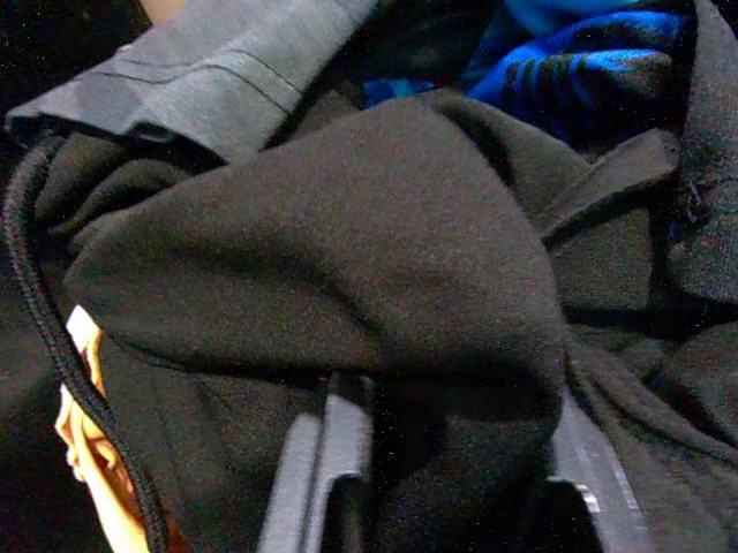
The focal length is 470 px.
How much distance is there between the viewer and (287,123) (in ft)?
0.382

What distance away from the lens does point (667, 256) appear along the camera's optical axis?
9.0 cm

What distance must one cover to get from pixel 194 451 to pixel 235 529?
18 millimetres

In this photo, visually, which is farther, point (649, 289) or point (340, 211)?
point (649, 289)

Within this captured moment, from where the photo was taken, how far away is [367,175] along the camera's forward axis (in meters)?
0.073

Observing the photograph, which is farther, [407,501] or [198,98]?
[198,98]

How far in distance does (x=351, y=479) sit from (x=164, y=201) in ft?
0.197

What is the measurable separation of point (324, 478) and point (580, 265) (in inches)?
2.53

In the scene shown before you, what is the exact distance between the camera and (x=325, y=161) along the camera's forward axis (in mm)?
77

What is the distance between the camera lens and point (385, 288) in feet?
0.222

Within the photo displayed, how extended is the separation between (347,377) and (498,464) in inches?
1.06

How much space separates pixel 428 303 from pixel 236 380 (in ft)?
0.158

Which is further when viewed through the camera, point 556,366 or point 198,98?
point 198,98

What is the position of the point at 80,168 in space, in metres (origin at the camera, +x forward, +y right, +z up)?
(0.105, -0.066, 0.024)

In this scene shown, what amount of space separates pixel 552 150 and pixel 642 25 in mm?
39

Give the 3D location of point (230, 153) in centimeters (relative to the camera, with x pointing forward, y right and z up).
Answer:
(10.8, -3.3, 2.8)

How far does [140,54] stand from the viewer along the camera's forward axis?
114 millimetres

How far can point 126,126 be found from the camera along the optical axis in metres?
0.100

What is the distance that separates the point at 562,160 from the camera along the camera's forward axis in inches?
3.74

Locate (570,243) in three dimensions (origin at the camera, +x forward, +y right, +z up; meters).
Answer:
(0.094, 0.039, 0.006)

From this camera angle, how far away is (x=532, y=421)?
0.212 ft
